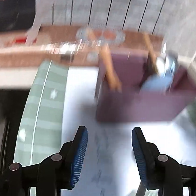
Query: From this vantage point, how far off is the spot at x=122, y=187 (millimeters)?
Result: 202
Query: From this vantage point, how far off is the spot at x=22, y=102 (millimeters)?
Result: 272
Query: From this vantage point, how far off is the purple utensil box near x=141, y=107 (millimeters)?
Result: 231
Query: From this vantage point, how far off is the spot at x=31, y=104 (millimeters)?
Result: 262
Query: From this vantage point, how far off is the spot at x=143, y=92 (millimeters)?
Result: 200
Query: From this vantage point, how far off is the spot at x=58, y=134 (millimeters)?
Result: 245
